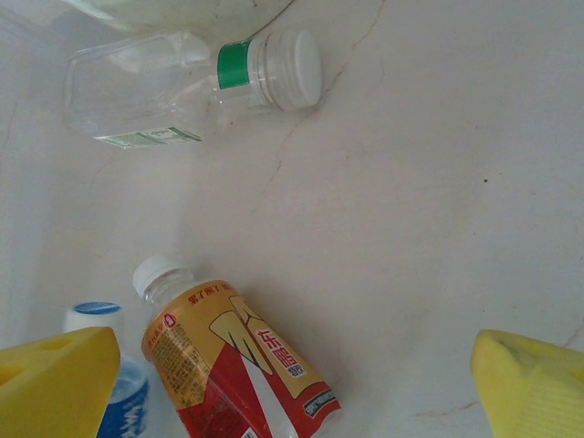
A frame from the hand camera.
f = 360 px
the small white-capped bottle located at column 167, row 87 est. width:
6.2 cm
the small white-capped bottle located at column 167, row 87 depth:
20.1 cm
